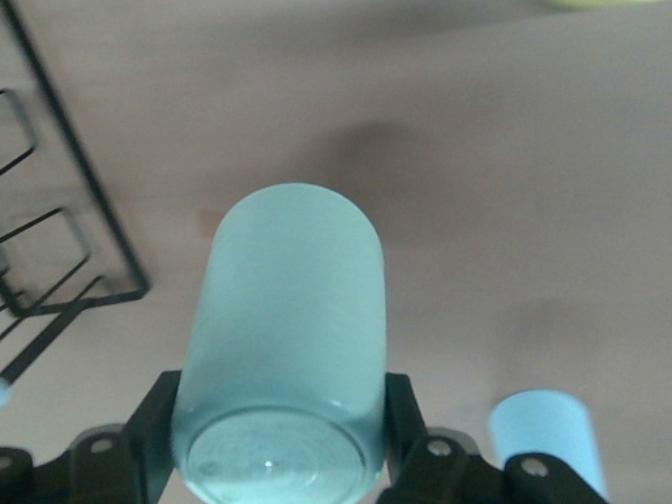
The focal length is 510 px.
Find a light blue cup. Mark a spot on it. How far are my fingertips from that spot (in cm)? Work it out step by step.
Where the fingertips would meet: pixel (288, 397), depth ≈ 16.4 cm
Light blue cup: pixel (279, 443), depth ≈ 12.4 cm
Ahead = object depth − fingertip depth = 12.4 − 16.4 = -4.0 cm
Right of the fingertips ≈ 0.1 cm
Down from the fingertips ≈ -0.3 cm
Total distance = √(ahead² + right² + down²) = √((-4.0)² + 0.1² + (-0.3)²) = 4.0 cm
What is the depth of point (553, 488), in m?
0.098
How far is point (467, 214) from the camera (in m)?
0.335
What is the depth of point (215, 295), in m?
0.154
